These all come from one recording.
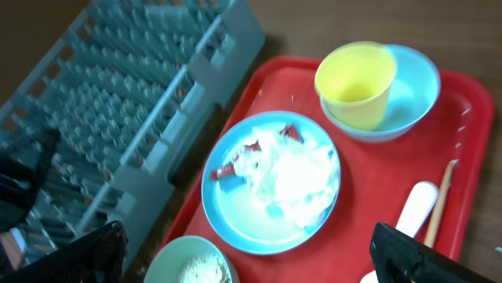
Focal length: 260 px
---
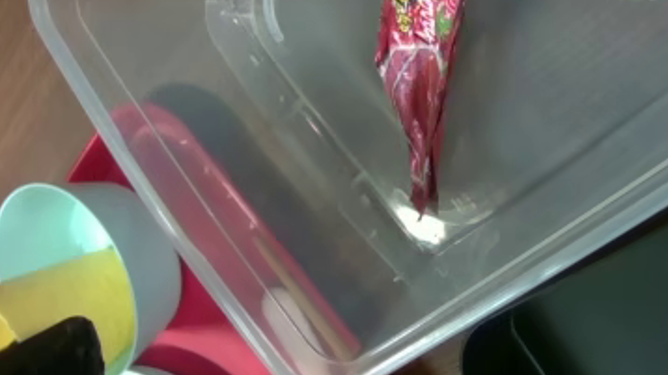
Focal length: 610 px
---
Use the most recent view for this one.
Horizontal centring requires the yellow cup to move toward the right.
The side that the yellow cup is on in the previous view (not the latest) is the right.
